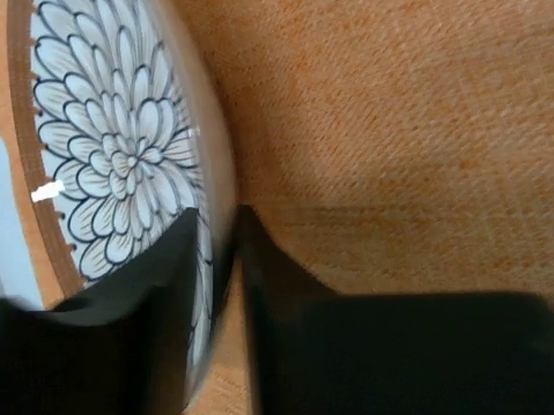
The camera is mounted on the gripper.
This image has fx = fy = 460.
In the wrist camera image, does the patterned plate seen at (x=105, y=66) need to be moved right or left to be at the orange placemat seen at (x=398, y=30)?
Answer: right
To be at the orange placemat seen at (x=398, y=30), must the patterned plate seen at (x=105, y=66) go farther from the camera or closer to it?
Answer: closer
